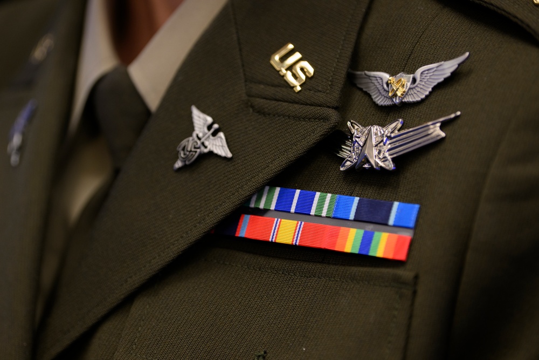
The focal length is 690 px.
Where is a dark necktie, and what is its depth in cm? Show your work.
Pixel: (119, 111)
Edge pixels: (113, 68), (122, 163)
Size in the image = sqrt((122 - 113)^2 + (163 - 68)^2) = 95 px
Actual size: about 5.2 cm
Depth = focal length * actual size / size in the image = 690 * 5.2 / 95 = 37.8 cm
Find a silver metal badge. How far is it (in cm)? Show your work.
Pixel: (386, 142)
Edge pixels: (339, 155), (460, 114)
Size in the image = sqrt((460 - 339)^2 + (155 - 114)^2) = 128 px
Actual size: about 5.1 cm
Depth = focal length * actual size / size in the image = 690 * 5.1 / 128 = 27.5 cm
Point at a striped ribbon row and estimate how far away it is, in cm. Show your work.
Pixel: (317, 235)
Edge pixels: (219, 225), (408, 248)
Size in the image = sqrt((408 - 219)^2 + (248 - 225)^2) = 190 px
Actual size: about 7.7 cm
Depth = focal length * actual size / size in the image = 690 * 7.7 / 190 = 28.0 cm
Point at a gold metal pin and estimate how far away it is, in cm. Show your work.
Pixel: (296, 67)
Edge pixels: (277, 51), (304, 81)
Size in the image = sqrt((304 - 277)^2 + (81 - 51)^2) = 40 px
Actual size: about 1.8 cm
Depth = focal length * actual size / size in the image = 690 * 1.8 / 40 = 31.1 cm
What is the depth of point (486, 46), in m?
0.277
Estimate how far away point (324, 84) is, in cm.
29.3
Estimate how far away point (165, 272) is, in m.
0.307
